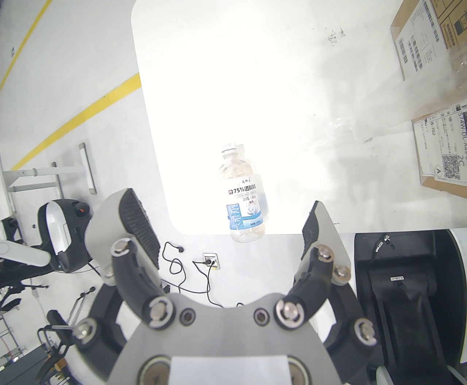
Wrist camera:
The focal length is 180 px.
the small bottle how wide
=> 0.057 meters
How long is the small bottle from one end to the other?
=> 0.178 meters
